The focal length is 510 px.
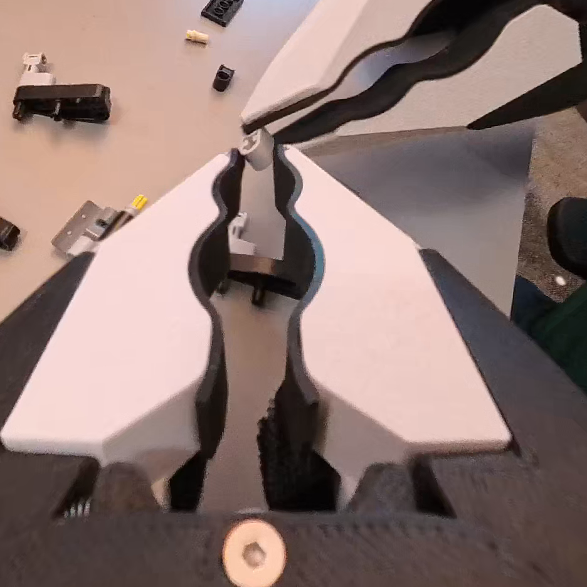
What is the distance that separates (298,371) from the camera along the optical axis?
2.96 inches

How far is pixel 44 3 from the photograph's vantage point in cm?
23.0

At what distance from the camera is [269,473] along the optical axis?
18.7 cm

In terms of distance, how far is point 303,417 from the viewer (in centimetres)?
7.7

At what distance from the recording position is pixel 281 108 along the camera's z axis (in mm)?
139

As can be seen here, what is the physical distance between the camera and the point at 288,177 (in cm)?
11.6

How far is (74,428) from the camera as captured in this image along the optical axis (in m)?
0.067

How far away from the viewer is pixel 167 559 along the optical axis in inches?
2.11
